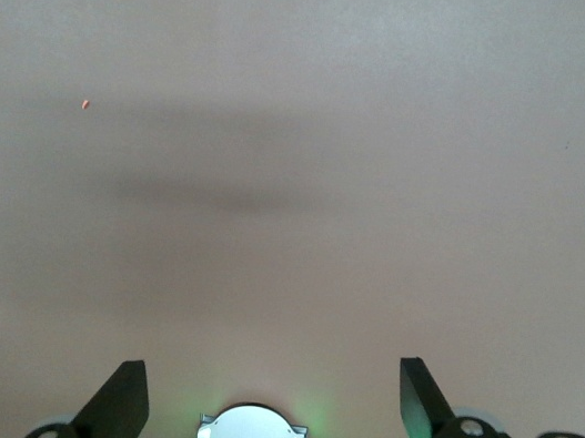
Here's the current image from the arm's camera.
Input: Depth check: is pixel (x=367, y=68) in front of pixel (x=148, y=352) from the camera's point of view?
Output: yep
Input: Need to know how much deeper pixel (x=259, y=253) is than pixel (x=484, y=47). Don't use digits.
Output: twelve centimetres
Input: Tell me if pixel (x=41, y=8) is nearer to the camera than 100 centimetres.
Output: yep
Input: What's the length of the vector from pixel (x=213, y=57) to pixel (x=93, y=386)? Don't use digits.
Output: fifty-nine centimetres
Input: Depth of pixel (x=93, y=386) from the viewer? Don't use digits.
Output: seventy-five centimetres
